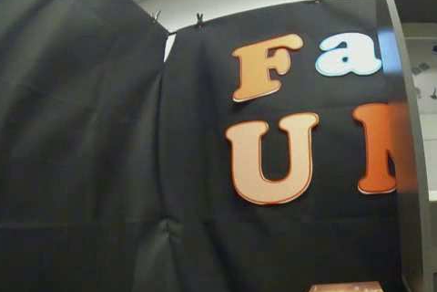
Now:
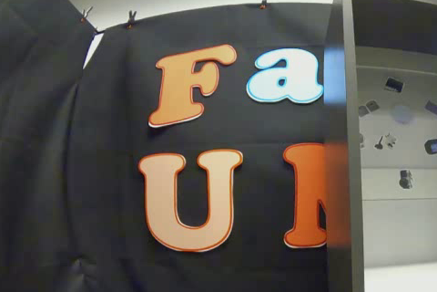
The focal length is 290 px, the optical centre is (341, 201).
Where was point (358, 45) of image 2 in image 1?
[402, 20]
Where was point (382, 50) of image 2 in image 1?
[425, 24]
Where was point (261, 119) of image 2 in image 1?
[331, 90]
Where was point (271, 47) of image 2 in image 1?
[331, 33]
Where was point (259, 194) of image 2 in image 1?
[333, 150]
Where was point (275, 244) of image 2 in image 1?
[350, 193]
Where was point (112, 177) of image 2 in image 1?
[200, 147]
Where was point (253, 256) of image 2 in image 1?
[330, 206]
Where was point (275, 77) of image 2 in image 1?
[339, 56]
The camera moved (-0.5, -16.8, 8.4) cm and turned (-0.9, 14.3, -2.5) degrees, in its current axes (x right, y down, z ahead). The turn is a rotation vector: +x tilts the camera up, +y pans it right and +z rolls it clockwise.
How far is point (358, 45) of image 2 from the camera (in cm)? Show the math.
In image 1: (402, 20)
Lens distortion: too large to triangulate
Depth ≈ 62.6 cm
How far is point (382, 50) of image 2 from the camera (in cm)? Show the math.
In image 1: (425, 24)
Lens distortion: too large to triangulate
Depth ≈ 65.0 cm
